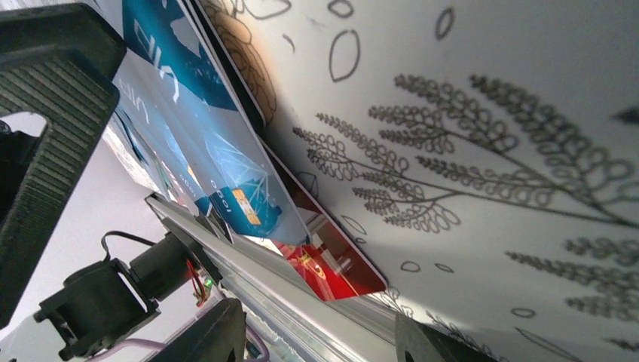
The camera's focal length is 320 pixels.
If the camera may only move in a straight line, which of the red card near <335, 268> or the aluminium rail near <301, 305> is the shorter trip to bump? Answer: The red card
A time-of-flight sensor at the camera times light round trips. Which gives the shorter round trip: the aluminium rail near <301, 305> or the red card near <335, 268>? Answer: The red card
